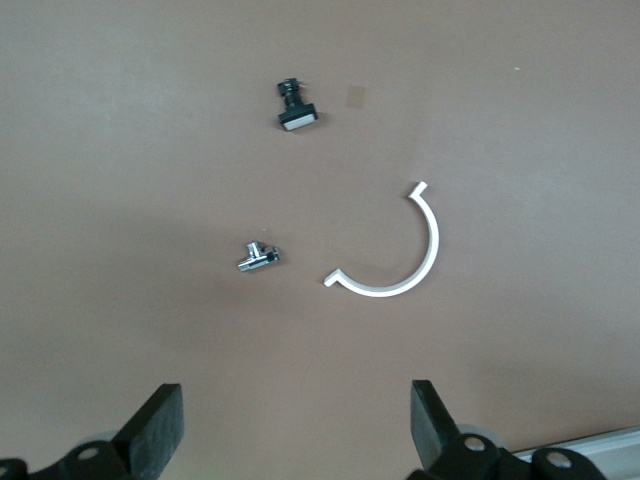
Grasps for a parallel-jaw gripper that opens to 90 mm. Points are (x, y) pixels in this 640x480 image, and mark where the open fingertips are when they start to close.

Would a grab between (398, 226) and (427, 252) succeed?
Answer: No

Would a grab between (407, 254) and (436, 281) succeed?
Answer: Yes

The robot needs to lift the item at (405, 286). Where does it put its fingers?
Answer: [[408, 267], [424, 283]]

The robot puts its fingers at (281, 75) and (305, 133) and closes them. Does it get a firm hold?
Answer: Yes

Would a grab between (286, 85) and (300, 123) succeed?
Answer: No

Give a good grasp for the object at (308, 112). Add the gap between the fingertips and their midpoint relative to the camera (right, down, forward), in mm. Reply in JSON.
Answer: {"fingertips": [[273, 113], [310, 97]], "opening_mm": 55, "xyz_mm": [-42, -189, 527]}

